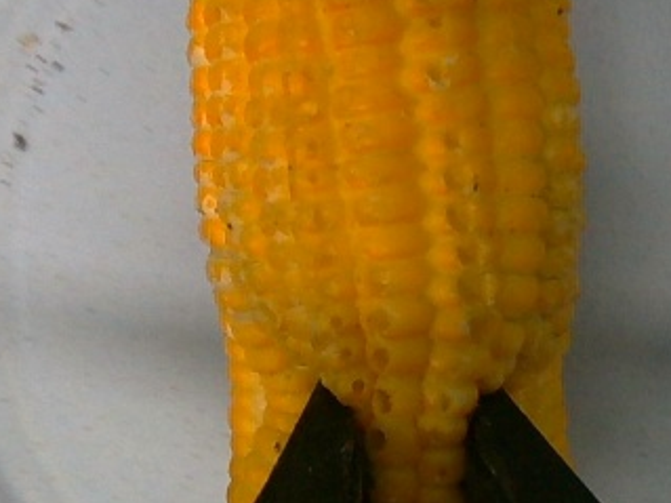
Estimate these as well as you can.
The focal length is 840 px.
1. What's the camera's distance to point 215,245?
4.0 in.
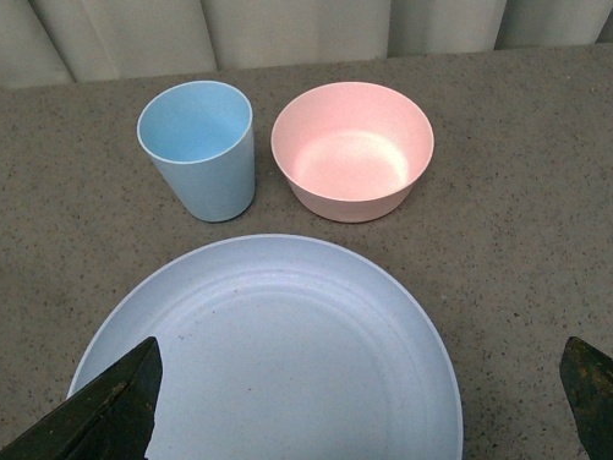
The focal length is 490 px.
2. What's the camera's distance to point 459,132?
16.3 in.
